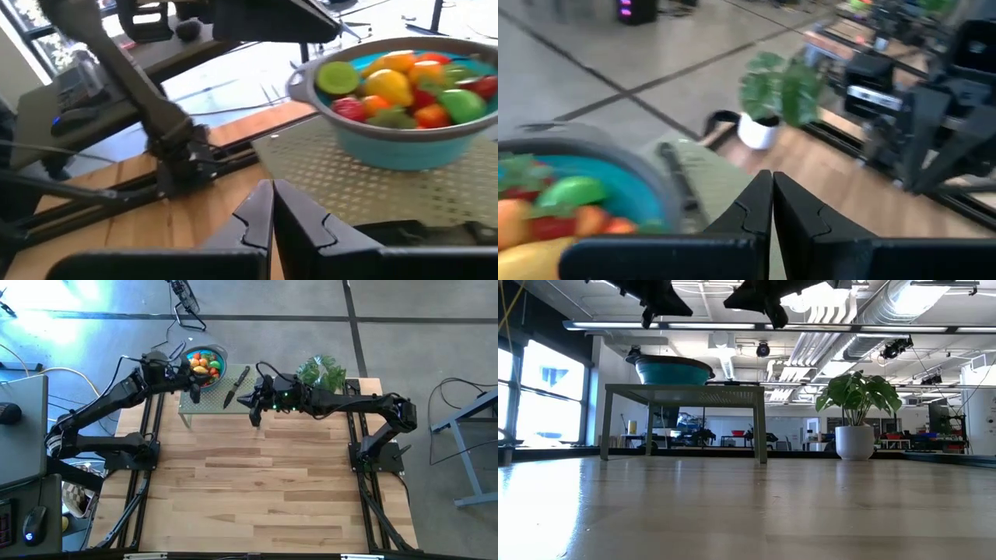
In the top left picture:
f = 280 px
Query: What's the camera depth reading for the spot at pixel <210, 158>, in inches? Roughly is fine.
Result: About 23 in.
Query: I need the depth offset of the spot at pixel <361, 73> relative to the spot at pixel <270, 33>, please. Give it in inches. Roughly is fine.
Result: About 6 in.
Query: Of the spot at pixel <439, 236> and the spot at pixel <450, 7>, which lies nearer to the camera?
Result: The spot at pixel <439, 236>.
